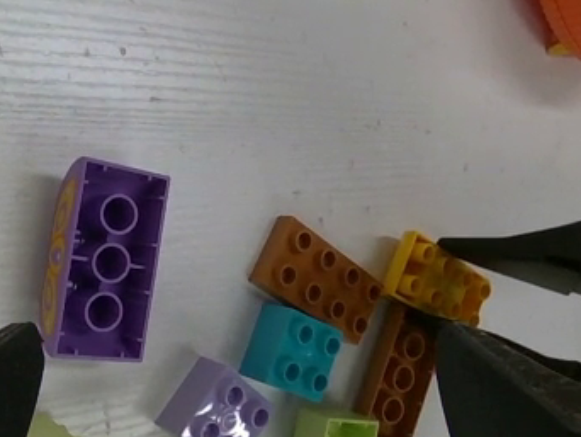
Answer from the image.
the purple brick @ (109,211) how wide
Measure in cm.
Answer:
3.5 cm
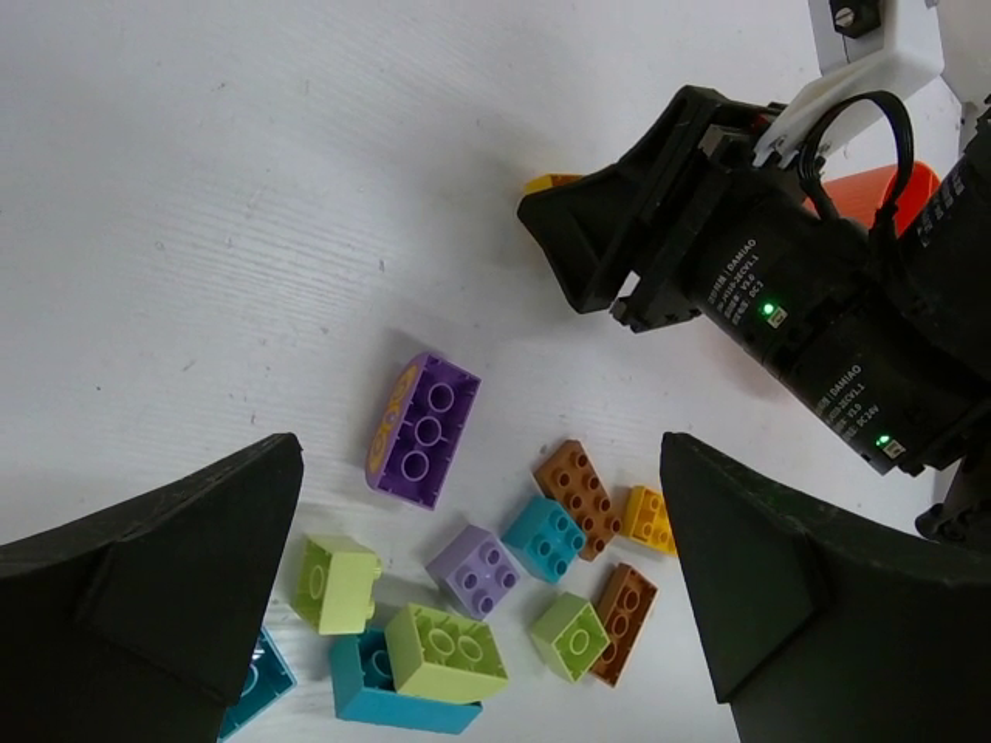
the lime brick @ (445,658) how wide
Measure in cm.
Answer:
3.7 cm
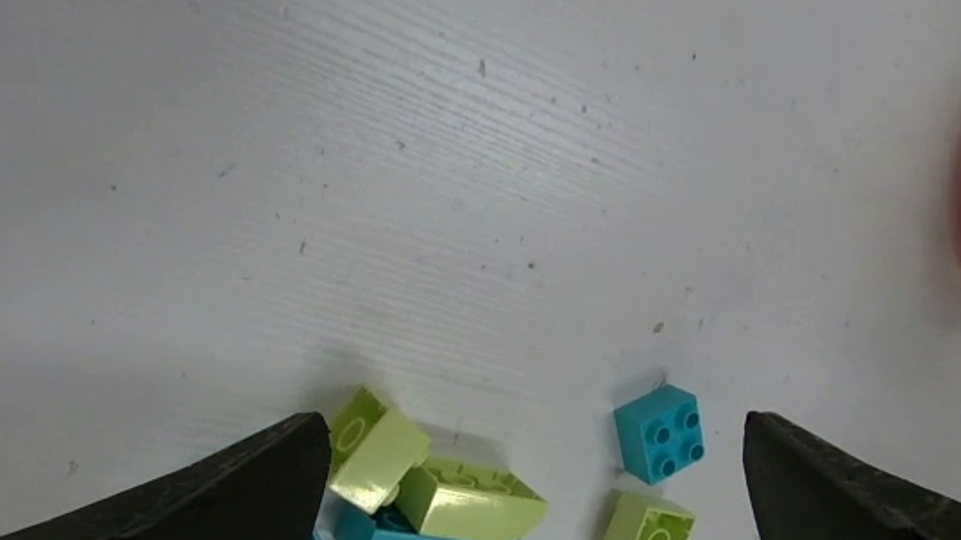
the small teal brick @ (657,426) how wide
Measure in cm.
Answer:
3.6 cm
